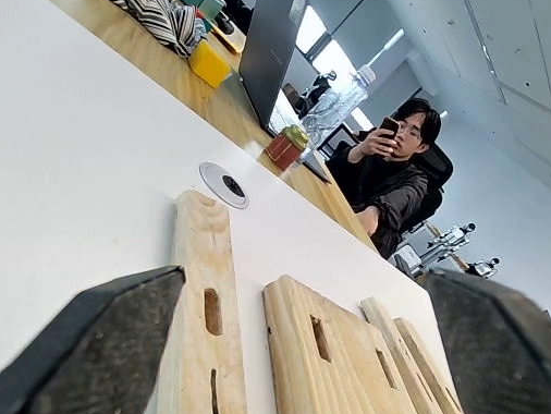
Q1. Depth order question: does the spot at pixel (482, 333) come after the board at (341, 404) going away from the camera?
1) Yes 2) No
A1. 2) No

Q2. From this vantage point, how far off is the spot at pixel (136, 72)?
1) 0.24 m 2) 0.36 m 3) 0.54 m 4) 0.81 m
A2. 2) 0.36 m

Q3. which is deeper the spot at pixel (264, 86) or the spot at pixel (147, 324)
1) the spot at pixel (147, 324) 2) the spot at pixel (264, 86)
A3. 2) the spot at pixel (264, 86)

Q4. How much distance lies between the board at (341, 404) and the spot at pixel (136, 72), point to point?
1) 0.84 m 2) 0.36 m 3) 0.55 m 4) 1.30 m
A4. 2) 0.36 m

